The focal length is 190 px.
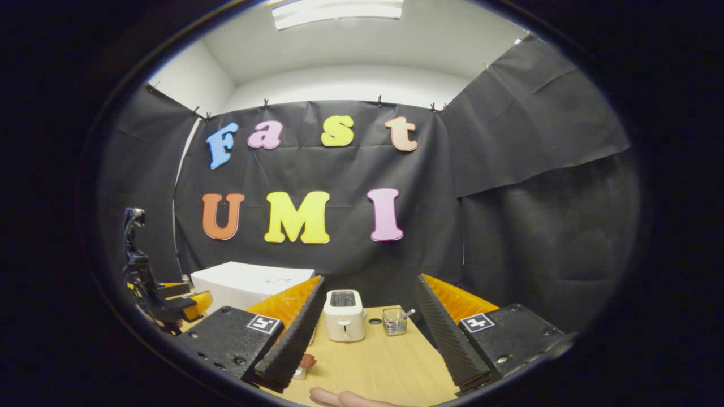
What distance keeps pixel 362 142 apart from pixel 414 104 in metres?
0.605

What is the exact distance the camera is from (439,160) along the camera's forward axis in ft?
3.332

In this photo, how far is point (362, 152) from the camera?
102.7 cm

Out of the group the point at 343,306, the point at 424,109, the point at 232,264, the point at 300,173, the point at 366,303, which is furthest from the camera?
the point at 424,109

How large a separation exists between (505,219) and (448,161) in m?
0.567

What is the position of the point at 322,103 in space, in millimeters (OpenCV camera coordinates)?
(-300, -832, 1059)

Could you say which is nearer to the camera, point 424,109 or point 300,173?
point 300,173

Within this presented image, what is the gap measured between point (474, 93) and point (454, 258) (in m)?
1.095

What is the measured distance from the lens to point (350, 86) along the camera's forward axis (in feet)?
3.769

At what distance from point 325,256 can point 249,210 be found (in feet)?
1.728

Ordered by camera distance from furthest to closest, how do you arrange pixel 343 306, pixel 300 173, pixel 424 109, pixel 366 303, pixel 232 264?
pixel 424 109 > pixel 300 173 > pixel 366 303 > pixel 232 264 > pixel 343 306

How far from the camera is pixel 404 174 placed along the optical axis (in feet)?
3.259

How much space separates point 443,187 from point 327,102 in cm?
101.6

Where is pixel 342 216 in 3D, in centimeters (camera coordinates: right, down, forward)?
(-11.7, 5.7, 94.5)

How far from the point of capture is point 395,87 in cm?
118.1

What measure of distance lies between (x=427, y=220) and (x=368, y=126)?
75.6 cm

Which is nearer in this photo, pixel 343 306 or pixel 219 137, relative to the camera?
pixel 343 306

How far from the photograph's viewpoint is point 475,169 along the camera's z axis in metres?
0.785

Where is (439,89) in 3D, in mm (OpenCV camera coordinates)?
(681, -1219, 1209)

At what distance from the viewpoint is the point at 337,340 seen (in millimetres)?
447

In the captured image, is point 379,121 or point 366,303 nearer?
point 366,303

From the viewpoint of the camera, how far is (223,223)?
0.829 meters

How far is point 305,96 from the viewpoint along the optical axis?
3.545 ft
